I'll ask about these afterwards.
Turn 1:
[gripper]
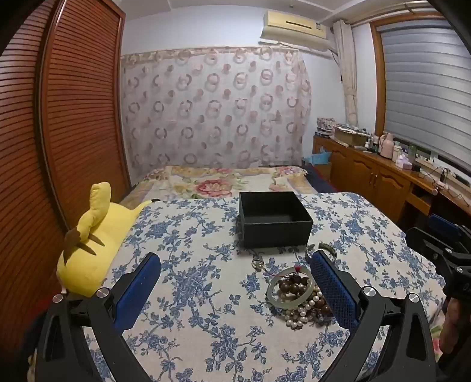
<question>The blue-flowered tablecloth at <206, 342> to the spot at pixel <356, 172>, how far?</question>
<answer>Somewhere around 184.6 centimetres.</answer>
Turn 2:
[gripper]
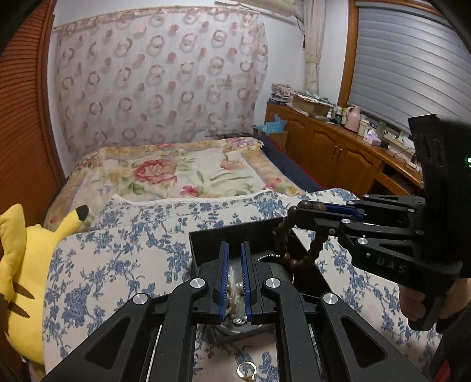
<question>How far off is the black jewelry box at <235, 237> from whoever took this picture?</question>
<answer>Depth: 23.1 centimetres.</answer>
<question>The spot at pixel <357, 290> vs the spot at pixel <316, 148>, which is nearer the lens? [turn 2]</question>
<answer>The spot at pixel <357, 290> is nearer the lens.</answer>
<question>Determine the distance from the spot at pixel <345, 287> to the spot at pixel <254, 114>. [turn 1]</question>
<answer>Around 223.1 centimetres, point to point.</answer>
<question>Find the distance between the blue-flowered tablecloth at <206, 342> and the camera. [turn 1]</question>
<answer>Around 16.8 centimetres.</answer>
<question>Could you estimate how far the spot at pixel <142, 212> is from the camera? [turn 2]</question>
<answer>About 59.5 centimetres from the camera.</answer>
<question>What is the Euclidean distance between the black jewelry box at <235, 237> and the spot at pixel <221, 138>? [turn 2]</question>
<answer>I'd say 200.5 centimetres.</answer>
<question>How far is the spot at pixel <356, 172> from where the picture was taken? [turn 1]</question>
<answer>About 151.7 centimetres.</answer>
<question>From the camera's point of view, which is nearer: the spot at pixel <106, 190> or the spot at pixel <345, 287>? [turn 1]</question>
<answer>The spot at pixel <345, 287>, it seems.</answer>
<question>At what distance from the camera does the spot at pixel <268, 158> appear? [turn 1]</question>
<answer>231.2 centimetres.</answer>
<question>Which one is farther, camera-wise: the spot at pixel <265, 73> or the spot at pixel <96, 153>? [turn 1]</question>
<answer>The farther one is the spot at pixel <265, 73>.</answer>
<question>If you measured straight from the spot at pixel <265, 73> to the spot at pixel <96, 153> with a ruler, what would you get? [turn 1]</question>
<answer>~194.7 centimetres</answer>
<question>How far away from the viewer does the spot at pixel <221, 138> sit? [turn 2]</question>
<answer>Its depth is about 211.3 centimetres.</answer>
